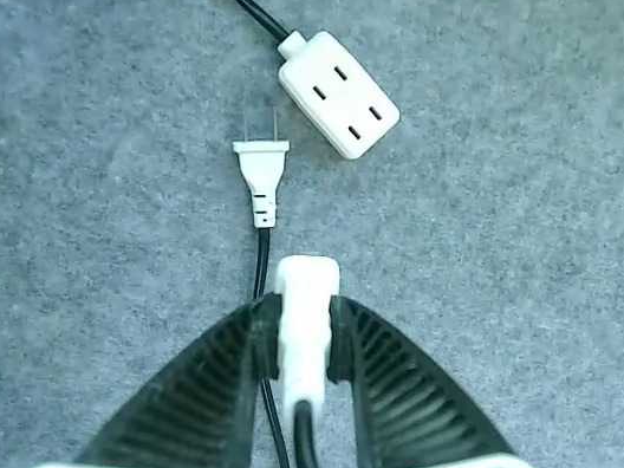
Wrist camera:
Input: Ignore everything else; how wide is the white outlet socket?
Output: Around 3.1 cm across.
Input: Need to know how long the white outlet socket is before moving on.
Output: close to 5.8 cm
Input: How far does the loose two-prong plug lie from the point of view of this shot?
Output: I'd say 23.1 cm.
